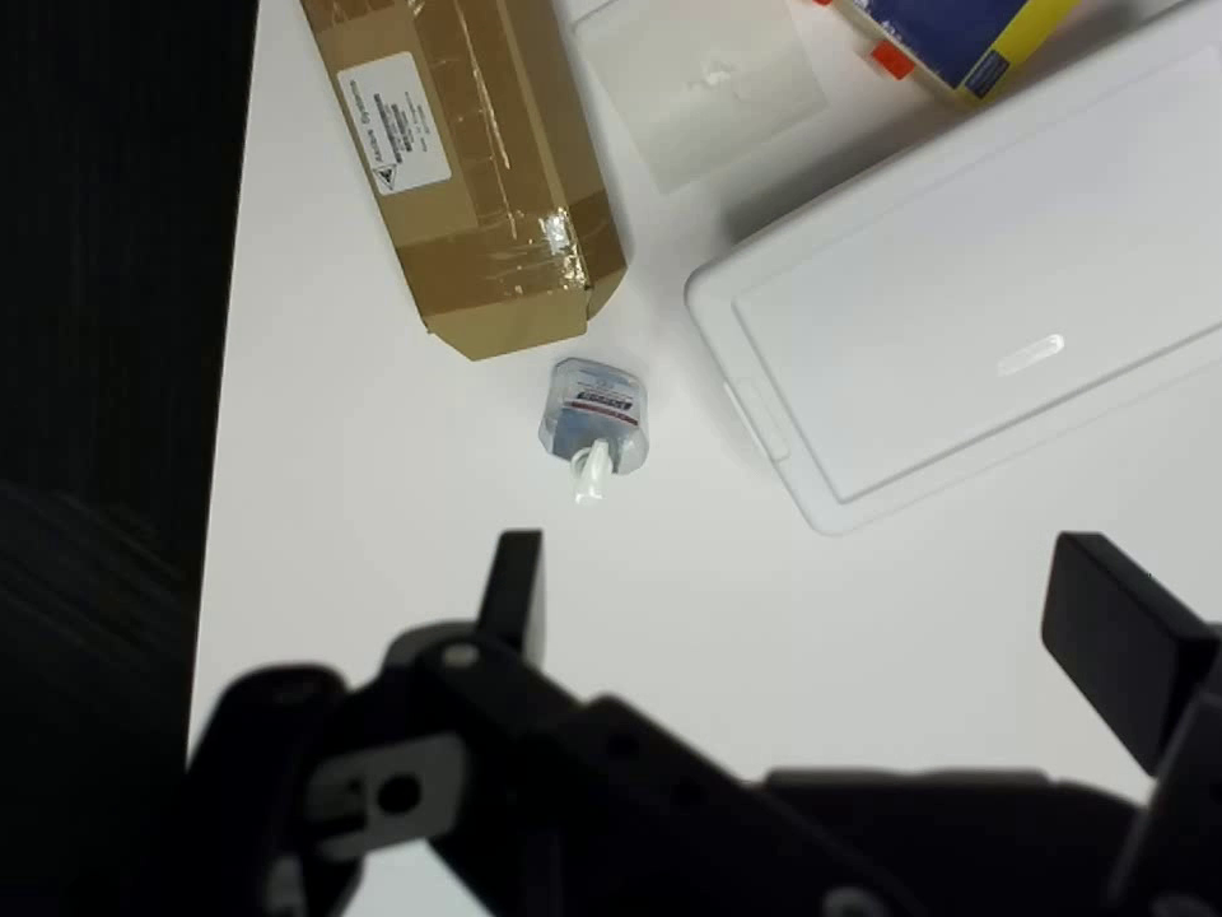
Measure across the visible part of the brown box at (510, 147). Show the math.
True size ≈ 14.1 cm
Edges: (373, 187), (587, 126)
Size in the image = √((587 − 373)² + (187 − 126)²) = 223 px
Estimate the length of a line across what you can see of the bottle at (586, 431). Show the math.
True size ≈ 7.0 cm
Edges: (540, 431), (646, 431)
Size in the image = 646 − 540 = 106 px
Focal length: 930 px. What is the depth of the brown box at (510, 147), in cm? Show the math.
Depth = focal length × true size ÷ size in the image = 930 × 14.1 ÷ 223 = 58.8 cm
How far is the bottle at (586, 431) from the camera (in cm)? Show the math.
Depth = focal length × true size ÷ size in the image = 930 × 7.0 ÷ 106 = 61.4 cm
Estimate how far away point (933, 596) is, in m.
0.781
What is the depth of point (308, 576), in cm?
76.4
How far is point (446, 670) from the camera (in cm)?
11.2
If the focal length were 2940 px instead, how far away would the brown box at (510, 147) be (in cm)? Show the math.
Depth = focal length × true size ÷ size in the image = 2940 × 14.1 ÷ 223 = 185.9 cm
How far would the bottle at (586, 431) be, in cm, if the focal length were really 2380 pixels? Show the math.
Depth = focal length × true size ÷ size in the image = 2380 × 7.0 ÷ 106 = 157.2 cm
